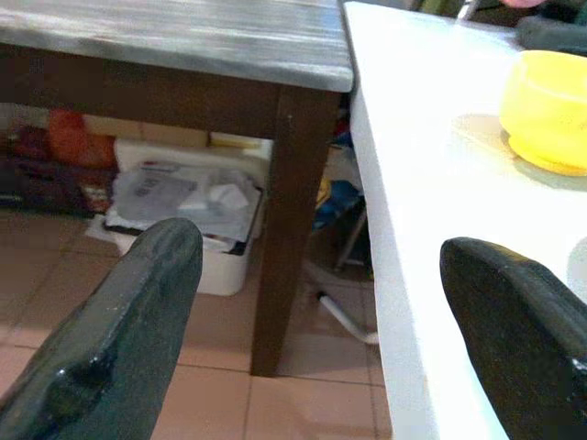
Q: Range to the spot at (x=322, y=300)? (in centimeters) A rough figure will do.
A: The depth is 94 cm.
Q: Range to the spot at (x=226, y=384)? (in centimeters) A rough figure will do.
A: The depth is 81 cm.
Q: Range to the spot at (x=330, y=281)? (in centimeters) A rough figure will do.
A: The depth is 102 cm.
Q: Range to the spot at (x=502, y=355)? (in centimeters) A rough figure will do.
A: The depth is 8 cm.
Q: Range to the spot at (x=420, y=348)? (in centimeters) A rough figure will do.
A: The depth is 14 cm.
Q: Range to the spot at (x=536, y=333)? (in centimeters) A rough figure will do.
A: The depth is 7 cm.
